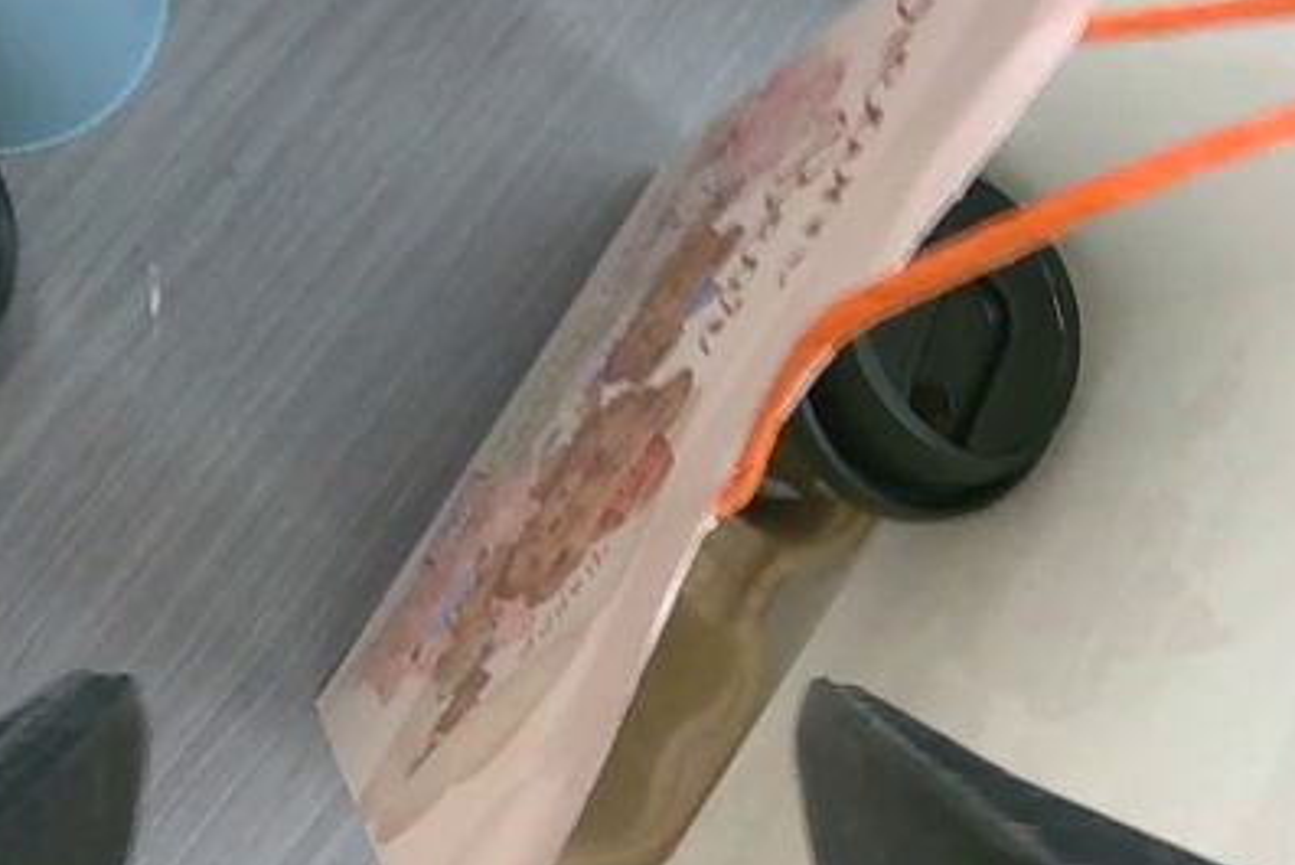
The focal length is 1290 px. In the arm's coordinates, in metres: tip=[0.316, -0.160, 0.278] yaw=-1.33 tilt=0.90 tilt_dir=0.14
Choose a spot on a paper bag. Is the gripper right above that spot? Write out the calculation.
Paper bag: at (1169, 634)
Going straight down, the gripper lands at: (367, 615)
Offset right in the image ≈ 0.149 m
Offset up in the image ≈ 0.003 m
Image right, in the arm's axes = (cos(yaw), sin(yaw)) = (cos(-1.33), sin(-1.33)) = (0.238, -0.971)
Image up, in the arm's axes = (-sin(yaw), cos(yaw)) = (0.971, 0.238)
Move = offset right × image right + offset up × image up = 0.149 × (0.238, -0.971) + 0.003 × (0.971, 0.238) = (0.038, -0.144) m
Target = tip + move = (0.316, -0.160) + (0.038, -0.144) = (0.354, -0.304) m
Length of the move = √(0.038² + (-0.144)²) = 0.149 m
Lined up (within 0.02 m)? 0.149 ≥ 0.02, so no
